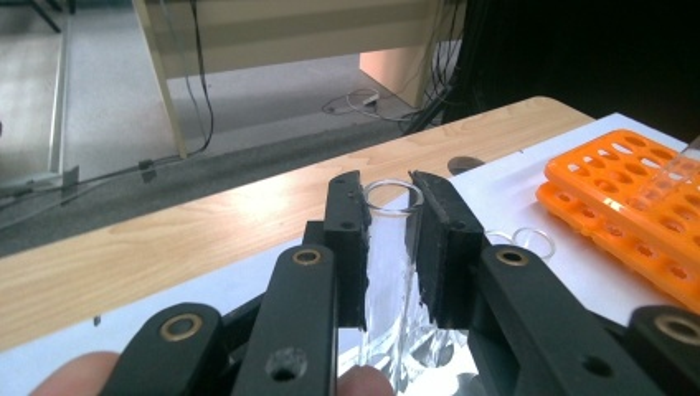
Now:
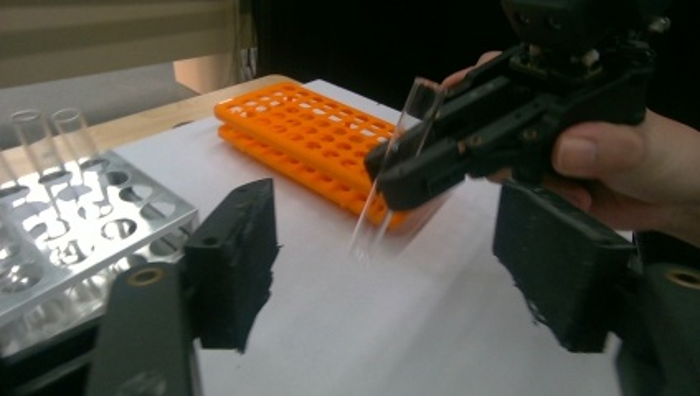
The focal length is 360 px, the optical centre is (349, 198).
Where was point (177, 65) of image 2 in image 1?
[364, 54]
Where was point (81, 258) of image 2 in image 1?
out of view
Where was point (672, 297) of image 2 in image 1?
on the gripper
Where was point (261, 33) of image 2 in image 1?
[472, 29]
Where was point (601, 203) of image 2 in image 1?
out of view
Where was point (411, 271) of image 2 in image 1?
out of view
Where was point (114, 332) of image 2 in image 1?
on the gripper
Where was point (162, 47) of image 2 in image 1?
[363, 37]
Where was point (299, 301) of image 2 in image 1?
out of view
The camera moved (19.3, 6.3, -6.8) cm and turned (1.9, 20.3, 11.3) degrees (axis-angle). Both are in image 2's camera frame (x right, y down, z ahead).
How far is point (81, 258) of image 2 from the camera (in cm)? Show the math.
In image 1: out of view, so can't triangulate
Depth by eye ≈ 18.3 cm
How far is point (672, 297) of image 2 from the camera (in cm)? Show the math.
In image 1: it moves with the camera, so can't triangulate
Depth by eye ≈ 6.0 cm
